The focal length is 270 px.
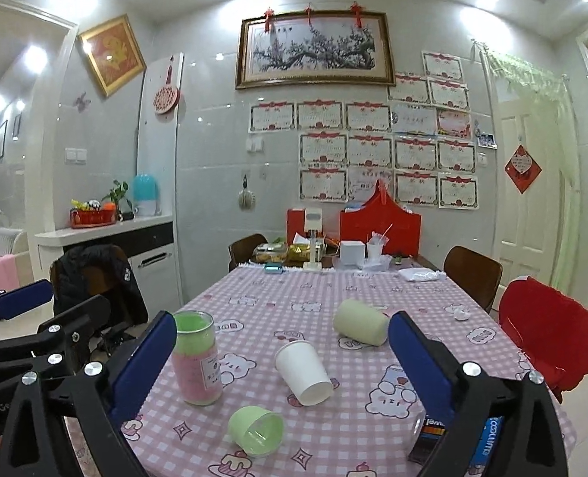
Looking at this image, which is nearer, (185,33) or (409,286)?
(409,286)

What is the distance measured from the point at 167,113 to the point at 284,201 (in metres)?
1.03

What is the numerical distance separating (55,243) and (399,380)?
1287 millimetres

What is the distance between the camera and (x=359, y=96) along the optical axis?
53.42 inches

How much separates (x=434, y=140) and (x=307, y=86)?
0.81 metres

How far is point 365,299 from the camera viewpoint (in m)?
0.74

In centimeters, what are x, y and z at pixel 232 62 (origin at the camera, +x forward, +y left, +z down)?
(143.8, 38.8, -116.1)

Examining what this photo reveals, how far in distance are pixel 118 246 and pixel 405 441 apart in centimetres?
141.4

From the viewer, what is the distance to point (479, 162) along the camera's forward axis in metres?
1.28

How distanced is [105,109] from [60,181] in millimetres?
579

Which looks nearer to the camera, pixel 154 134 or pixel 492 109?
pixel 492 109

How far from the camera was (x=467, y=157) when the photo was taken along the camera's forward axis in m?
1.30

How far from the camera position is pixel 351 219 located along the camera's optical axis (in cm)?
129.3

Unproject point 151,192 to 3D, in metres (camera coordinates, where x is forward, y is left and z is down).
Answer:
(1.558, 0.933, -0.304)

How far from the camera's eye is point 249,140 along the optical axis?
1510mm

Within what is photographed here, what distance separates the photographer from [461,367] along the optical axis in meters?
0.07

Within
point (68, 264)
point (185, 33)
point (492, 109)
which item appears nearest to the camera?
point (68, 264)

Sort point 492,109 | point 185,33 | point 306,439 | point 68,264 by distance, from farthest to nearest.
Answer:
point 185,33 → point 492,109 → point 68,264 → point 306,439

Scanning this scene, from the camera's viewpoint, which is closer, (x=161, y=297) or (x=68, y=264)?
(x=68, y=264)

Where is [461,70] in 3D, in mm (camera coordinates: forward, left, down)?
(1195, -1088, -1069)

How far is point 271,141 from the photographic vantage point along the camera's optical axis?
1489mm

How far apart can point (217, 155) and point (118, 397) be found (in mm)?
1658

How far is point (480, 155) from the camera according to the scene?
50.30 inches
